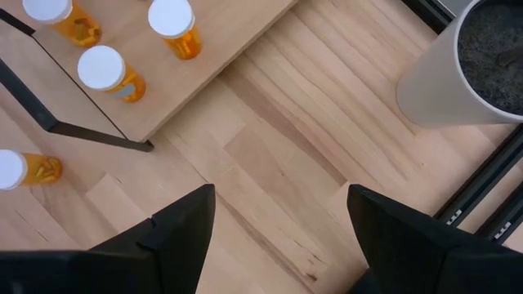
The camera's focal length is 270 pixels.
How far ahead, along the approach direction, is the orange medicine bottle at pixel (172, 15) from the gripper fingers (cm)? 20.4 centimetres.
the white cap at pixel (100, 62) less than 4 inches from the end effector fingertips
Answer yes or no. No.
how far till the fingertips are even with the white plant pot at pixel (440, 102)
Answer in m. 0.190 metres.
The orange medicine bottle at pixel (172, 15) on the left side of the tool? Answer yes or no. Yes.
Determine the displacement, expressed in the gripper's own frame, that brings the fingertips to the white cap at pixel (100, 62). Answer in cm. 17.0 centimetres left, 4.3 centimetres up and 18.2 centimetres forward.
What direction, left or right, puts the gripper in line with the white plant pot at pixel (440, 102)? Right.
